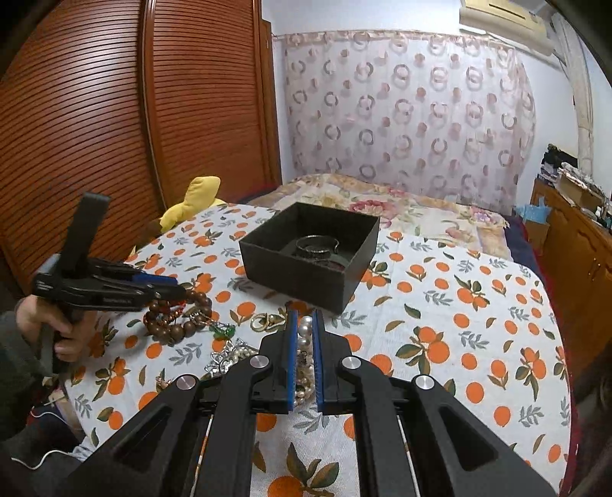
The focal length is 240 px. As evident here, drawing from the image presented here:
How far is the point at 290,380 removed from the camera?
0.074 meters

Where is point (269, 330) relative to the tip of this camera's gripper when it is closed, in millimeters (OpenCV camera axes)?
(-37, 36, 98)

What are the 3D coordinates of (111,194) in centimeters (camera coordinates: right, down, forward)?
(-69.6, -22.8, 61.3)

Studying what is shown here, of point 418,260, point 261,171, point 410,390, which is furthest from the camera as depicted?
point 261,171

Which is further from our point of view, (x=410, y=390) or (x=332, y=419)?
(x=332, y=419)

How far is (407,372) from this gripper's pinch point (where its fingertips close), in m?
0.119

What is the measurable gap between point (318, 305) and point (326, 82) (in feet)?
7.169

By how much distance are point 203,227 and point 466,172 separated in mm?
2043

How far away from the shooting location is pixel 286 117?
2.038m

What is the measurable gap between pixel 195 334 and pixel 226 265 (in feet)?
0.399

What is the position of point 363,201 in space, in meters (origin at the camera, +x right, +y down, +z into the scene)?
(0.320, -0.308, 1.226)

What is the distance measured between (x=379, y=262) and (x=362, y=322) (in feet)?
0.355

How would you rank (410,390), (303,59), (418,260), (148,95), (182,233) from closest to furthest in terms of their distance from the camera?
(410,390), (418,260), (182,233), (148,95), (303,59)

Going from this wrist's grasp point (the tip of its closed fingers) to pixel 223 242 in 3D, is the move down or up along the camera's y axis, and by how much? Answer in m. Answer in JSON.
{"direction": "up", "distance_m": 0.061}

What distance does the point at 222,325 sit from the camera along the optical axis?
0.232 m

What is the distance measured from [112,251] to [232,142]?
76.7 centimetres

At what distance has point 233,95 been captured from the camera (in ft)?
3.105

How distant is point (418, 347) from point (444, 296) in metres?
0.087

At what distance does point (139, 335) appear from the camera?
0.708 ft

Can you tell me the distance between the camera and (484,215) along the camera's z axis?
1.032 meters

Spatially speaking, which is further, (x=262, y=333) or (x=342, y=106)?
(x=342, y=106)

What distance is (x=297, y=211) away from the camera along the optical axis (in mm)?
346

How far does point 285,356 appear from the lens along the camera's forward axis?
0.282 feet

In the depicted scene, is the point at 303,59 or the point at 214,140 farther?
the point at 303,59

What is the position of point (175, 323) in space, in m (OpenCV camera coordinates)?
(-0.146, 0.074, 0.232)

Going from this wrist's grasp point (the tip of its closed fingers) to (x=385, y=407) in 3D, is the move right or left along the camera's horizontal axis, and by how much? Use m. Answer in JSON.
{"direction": "right", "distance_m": 0.023}

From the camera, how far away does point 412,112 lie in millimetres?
1526
